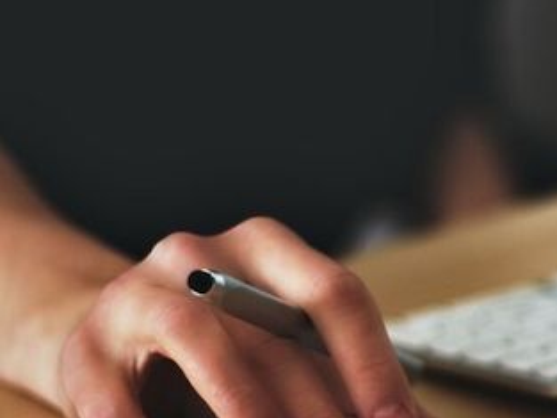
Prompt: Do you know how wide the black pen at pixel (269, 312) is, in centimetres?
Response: Close to 1.2 cm.

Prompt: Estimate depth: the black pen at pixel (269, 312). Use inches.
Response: Close to 39.2 in.

